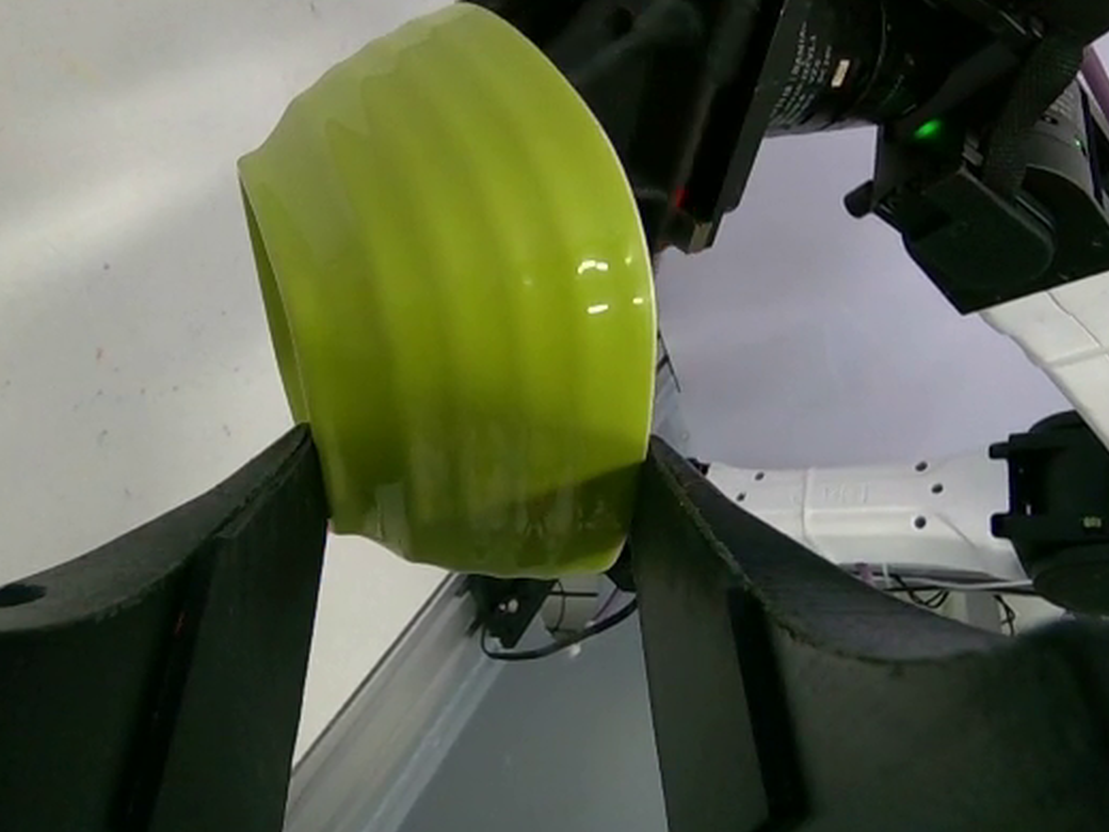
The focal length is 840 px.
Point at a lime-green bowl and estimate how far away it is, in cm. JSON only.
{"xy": [453, 263], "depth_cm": 12.1}
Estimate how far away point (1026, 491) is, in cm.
45.1
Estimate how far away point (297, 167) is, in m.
0.135
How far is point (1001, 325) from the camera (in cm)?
31.3
